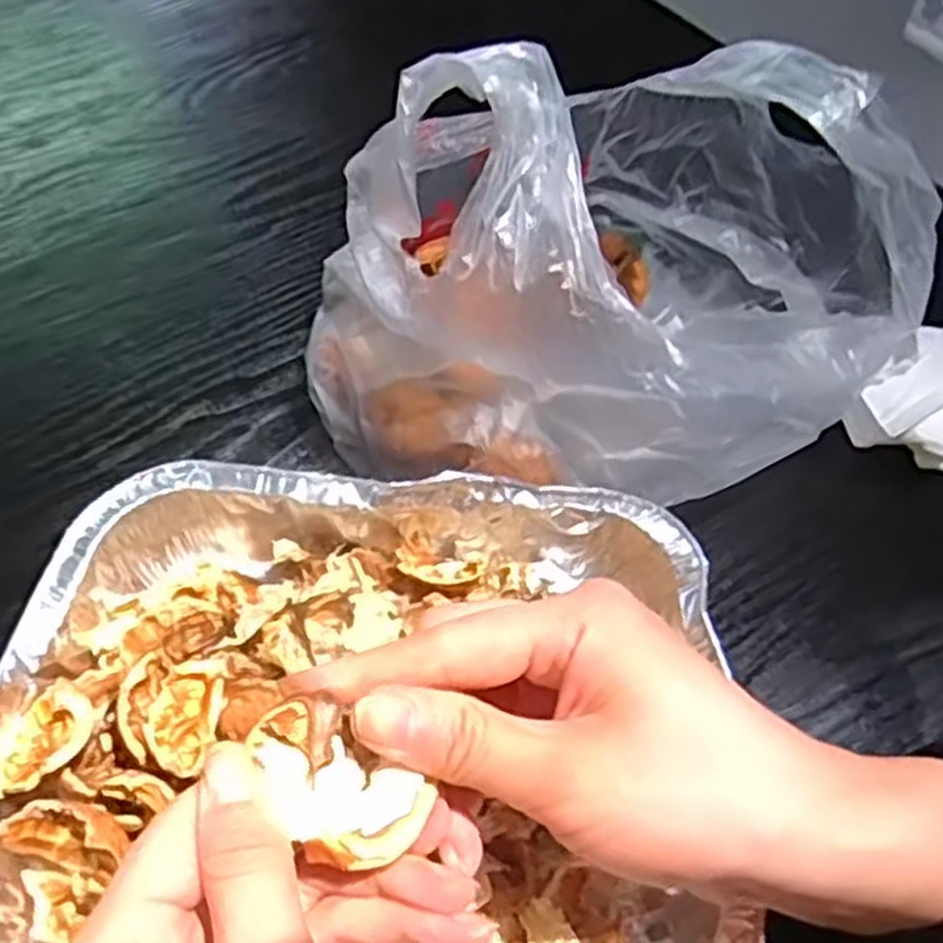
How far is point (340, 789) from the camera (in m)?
0.210
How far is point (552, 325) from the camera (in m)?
0.262
